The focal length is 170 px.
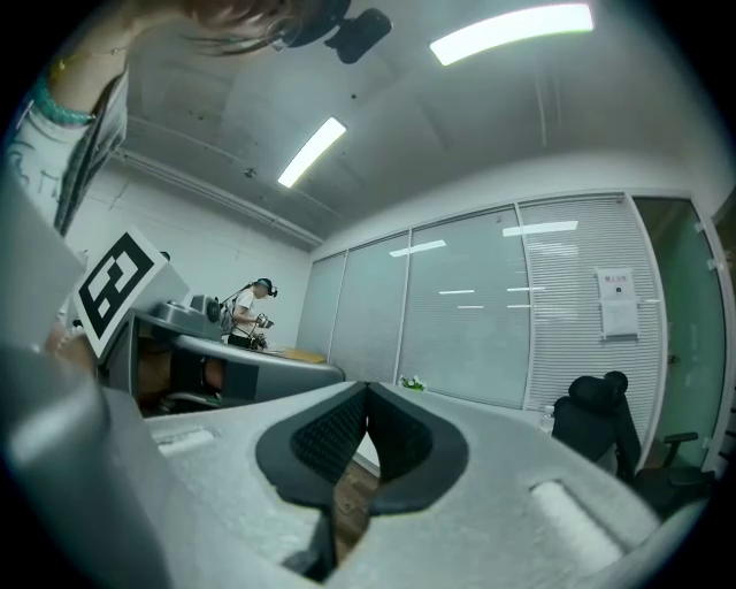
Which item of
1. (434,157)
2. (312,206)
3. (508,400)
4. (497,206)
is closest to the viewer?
(508,400)

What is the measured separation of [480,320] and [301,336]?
2.92m

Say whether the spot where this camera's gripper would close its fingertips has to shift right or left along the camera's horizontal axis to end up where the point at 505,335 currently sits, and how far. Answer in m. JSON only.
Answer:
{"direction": "right", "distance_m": 1.049}

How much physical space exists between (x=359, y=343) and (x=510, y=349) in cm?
157.5

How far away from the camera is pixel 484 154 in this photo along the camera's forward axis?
4.898 ft

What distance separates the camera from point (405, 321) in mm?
1749

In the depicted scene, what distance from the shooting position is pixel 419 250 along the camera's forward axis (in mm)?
1863

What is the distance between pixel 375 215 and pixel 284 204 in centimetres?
206.0

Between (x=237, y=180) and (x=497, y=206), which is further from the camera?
(x=237, y=180)

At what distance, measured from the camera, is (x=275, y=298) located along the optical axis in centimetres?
312.1

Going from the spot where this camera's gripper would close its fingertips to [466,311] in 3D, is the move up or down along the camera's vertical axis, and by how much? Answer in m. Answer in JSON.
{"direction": "down", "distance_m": 0.072}

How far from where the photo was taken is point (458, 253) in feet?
5.03

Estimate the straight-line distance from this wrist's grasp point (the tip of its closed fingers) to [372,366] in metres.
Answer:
1.91

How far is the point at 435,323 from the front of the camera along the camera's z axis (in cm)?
152.8

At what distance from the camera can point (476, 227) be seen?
1.45 m

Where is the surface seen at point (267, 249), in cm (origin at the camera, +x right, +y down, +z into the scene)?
(-200.5, -95.2, 313.6)

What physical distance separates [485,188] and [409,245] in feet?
3.46

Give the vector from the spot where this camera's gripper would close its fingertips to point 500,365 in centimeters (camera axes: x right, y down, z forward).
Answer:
(100.2, 46.1, 95.7)

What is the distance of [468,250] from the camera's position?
1.47m

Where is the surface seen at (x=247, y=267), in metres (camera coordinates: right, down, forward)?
(-2.244, -0.546, 2.861)

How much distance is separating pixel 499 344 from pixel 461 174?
1.92 m

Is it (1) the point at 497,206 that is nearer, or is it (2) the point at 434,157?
(1) the point at 497,206

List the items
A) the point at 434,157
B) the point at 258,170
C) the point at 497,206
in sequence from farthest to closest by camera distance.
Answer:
1. the point at 258,170
2. the point at 434,157
3. the point at 497,206

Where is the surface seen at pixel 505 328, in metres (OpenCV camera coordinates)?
(1.050, 0.243, 1.112)

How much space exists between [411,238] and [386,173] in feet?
5.19

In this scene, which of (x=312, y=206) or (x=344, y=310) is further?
(x=312, y=206)

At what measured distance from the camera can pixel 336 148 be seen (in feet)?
7.46
